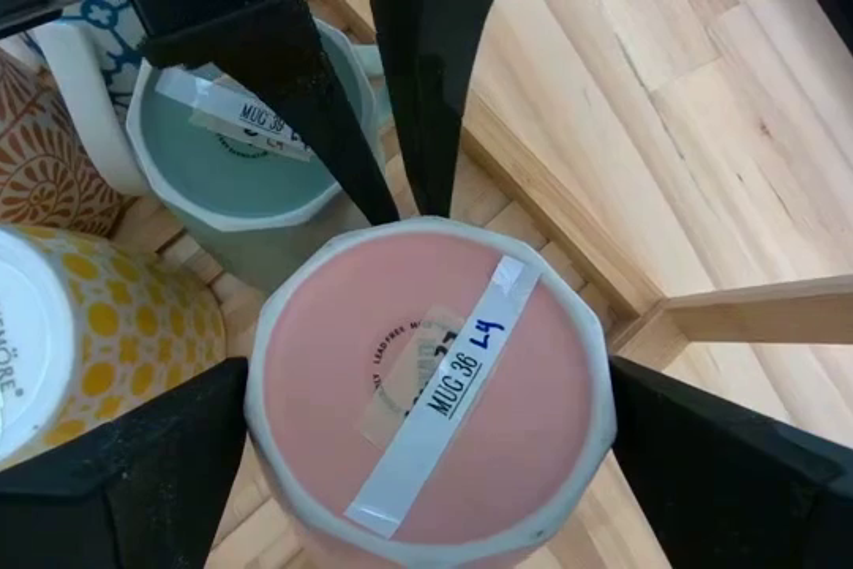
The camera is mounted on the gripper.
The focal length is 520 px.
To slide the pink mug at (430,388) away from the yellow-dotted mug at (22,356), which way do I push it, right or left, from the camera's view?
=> right
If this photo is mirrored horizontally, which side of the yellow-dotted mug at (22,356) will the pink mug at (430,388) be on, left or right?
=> left
